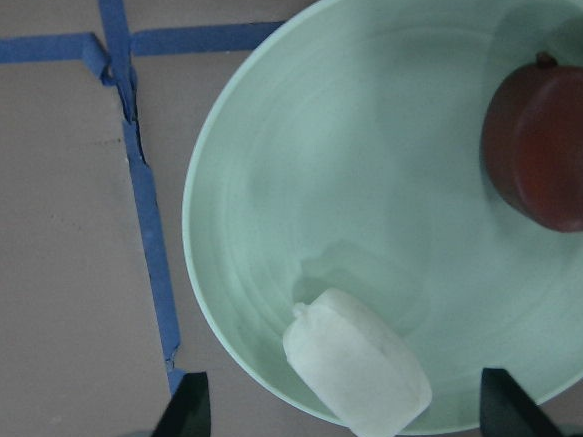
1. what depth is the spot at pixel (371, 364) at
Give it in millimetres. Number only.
184
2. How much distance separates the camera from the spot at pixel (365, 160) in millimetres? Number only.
197
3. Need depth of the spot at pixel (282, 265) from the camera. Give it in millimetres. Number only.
214
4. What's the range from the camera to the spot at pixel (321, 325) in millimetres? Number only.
190
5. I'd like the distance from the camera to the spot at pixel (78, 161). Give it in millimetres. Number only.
205
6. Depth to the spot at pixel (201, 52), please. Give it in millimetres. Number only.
188
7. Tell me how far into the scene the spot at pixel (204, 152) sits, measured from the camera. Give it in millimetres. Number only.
176
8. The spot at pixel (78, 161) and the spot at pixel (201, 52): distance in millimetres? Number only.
72
